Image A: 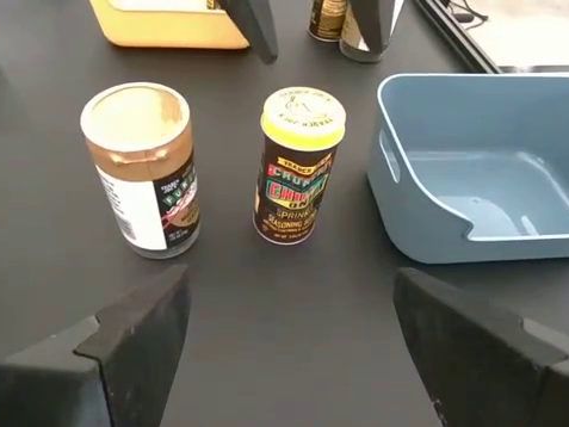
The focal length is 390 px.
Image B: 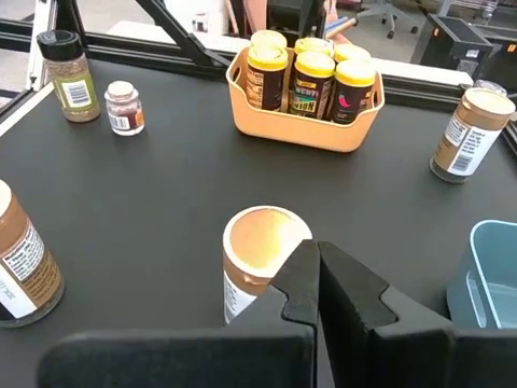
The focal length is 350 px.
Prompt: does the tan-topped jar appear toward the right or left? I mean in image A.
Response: Left

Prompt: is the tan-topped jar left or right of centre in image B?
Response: Right

